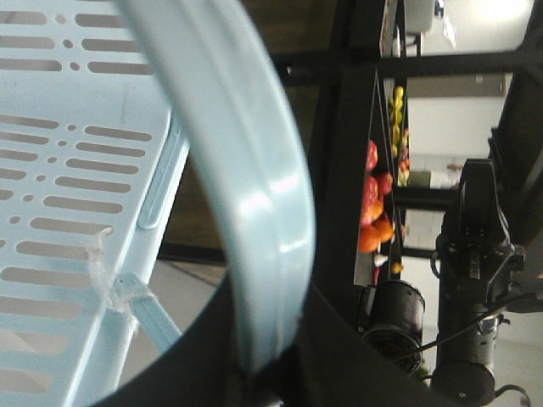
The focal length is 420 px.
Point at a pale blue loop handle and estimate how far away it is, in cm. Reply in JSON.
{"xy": [202, 46], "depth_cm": 6.1}
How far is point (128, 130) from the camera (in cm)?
30.3
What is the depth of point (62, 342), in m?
0.207
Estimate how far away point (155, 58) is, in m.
0.060
